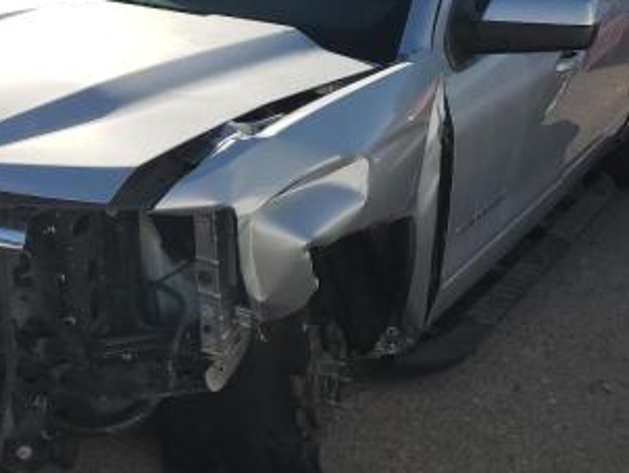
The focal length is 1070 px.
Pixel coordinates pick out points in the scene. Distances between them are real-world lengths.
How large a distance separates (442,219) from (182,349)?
1.11m

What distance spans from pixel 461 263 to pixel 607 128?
1.77m

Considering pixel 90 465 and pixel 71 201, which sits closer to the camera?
pixel 71 201

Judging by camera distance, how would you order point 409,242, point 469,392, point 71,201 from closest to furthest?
point 71,201 < point 409,242 < point 469,392

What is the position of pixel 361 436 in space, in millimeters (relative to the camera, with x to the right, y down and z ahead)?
(137, 612, 3414)

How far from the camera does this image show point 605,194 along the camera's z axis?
5784 mm

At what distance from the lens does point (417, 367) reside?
3535mm

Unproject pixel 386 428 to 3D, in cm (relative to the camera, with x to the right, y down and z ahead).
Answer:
(22, 60, 348)

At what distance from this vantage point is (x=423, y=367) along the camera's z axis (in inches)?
139

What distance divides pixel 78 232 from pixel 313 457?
2.73 ft

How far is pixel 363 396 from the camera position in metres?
3.65

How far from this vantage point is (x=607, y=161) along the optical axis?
6.09 metres

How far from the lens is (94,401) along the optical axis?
2238mm

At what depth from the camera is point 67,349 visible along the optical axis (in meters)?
2.23

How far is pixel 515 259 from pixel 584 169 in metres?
0.52

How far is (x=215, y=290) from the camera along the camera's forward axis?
2.21 m

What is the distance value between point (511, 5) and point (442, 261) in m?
0.76

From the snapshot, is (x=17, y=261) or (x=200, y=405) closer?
(x=17, y=261)

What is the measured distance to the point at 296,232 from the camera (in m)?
2.28

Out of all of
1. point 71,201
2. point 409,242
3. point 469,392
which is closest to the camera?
point 71,201

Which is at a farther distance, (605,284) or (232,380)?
(605,284)

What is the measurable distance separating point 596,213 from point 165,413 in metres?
3.28

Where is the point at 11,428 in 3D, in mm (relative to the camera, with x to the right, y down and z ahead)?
(-627, 398, 2197)
